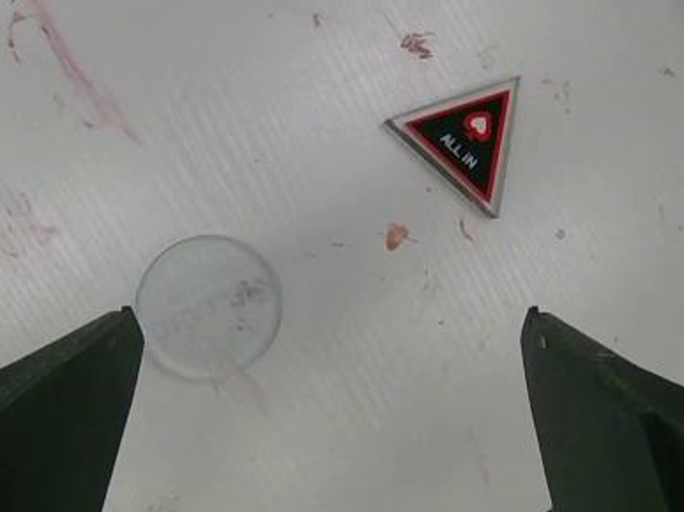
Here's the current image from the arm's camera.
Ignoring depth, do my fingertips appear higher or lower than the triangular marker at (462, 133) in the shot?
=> lower
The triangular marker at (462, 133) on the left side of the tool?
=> nope
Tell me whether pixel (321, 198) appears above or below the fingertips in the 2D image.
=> above
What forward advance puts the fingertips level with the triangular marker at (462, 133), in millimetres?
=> 169
